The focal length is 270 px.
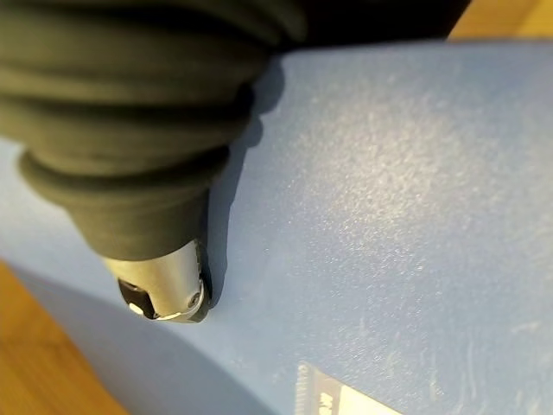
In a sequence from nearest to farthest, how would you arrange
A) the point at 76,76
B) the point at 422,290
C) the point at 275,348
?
the point at 76,76
the point at 422,290
the point at 275,348

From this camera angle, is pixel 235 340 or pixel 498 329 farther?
pixel 235 340

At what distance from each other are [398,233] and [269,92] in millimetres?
48

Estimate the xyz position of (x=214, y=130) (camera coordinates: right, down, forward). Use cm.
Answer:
(-1.2, -2.2, 6.6)

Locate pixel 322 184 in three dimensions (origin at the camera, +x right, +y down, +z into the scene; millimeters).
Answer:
(16, -10, 73)

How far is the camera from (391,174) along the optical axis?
0.06m

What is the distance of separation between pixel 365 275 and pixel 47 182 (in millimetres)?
89

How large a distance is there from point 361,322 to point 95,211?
3.58 inches

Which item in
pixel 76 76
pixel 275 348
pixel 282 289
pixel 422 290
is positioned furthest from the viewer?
pixel 275 348

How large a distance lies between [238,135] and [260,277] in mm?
52

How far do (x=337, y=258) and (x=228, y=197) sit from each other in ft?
0.13

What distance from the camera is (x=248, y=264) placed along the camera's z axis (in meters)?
0.10

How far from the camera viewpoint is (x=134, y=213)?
8.5 centimetres

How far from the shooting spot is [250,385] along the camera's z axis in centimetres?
15.9

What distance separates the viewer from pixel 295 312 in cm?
10.3

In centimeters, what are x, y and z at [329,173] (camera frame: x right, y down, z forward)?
(1.7, -1.2, 7.1)

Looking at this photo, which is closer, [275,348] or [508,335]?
[508,335]

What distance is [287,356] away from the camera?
0.12m

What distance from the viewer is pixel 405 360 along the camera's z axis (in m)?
0.09

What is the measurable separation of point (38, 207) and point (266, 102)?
15.2 centimetres

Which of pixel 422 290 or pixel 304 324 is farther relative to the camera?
pixel 304 324

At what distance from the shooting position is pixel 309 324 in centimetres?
10.2

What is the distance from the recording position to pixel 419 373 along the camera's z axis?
0.10 meters
